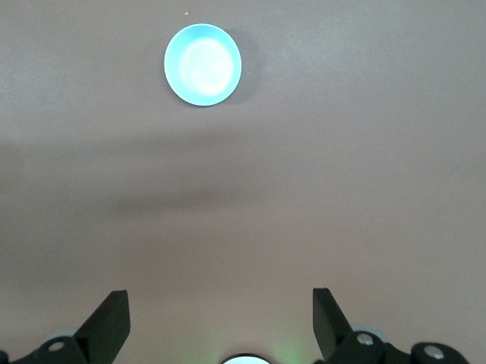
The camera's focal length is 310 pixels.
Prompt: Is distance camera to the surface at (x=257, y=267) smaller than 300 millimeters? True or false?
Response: False.

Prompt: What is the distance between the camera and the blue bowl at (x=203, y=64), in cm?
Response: 51.6 centimeters.

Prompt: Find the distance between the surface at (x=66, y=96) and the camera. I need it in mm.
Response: 534 millimeters.

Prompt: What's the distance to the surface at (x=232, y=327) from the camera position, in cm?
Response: 64.6 centimeters.

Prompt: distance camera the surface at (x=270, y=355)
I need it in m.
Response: 0.663 meters.

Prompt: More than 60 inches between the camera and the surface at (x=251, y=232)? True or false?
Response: False.

